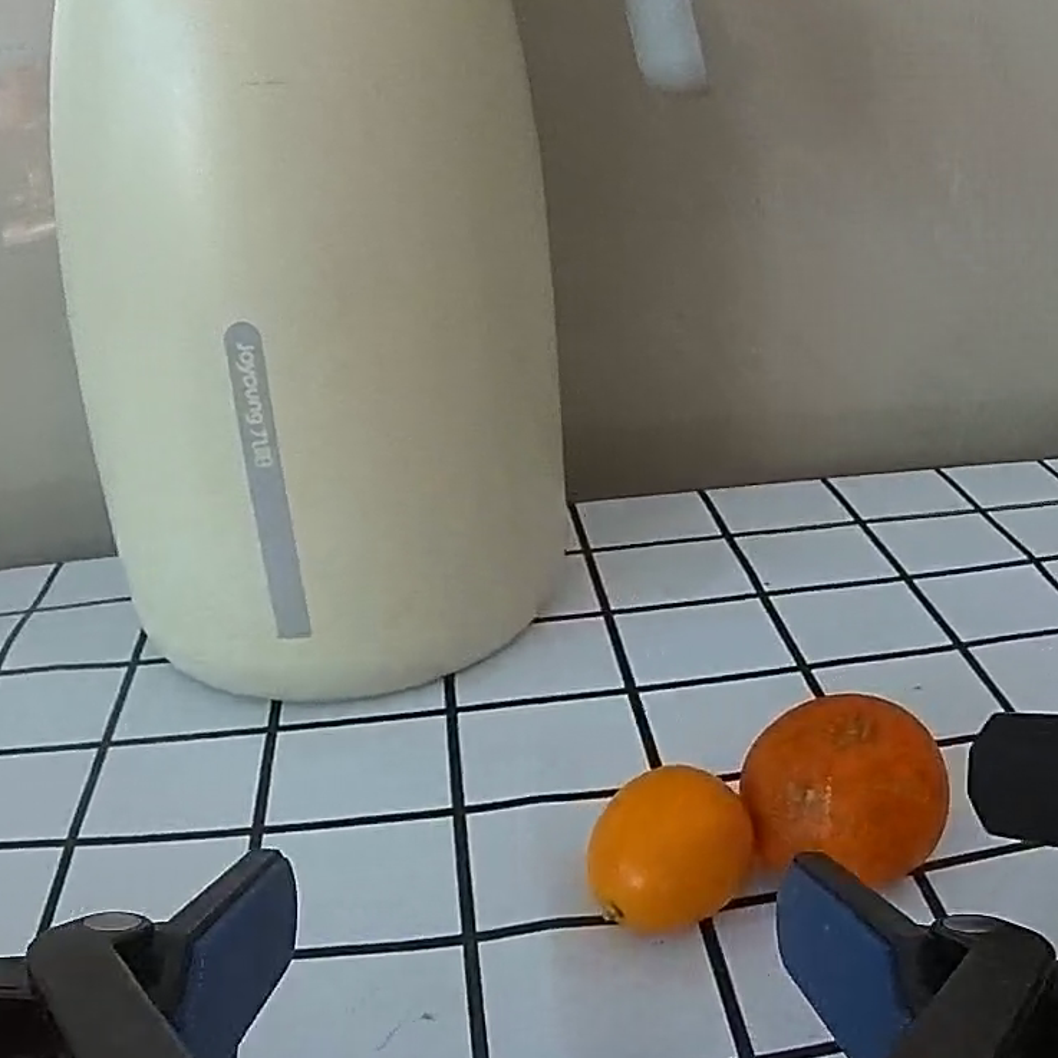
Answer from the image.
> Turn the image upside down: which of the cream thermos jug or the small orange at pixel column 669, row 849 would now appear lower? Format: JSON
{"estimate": "the cream thermos jug"}
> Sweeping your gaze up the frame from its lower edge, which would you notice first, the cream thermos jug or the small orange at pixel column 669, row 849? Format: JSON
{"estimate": "the small orange"}
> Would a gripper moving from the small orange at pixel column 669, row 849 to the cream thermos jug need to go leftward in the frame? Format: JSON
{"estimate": "yes"}
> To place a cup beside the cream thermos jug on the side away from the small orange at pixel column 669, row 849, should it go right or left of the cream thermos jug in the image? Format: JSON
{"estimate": "left"}
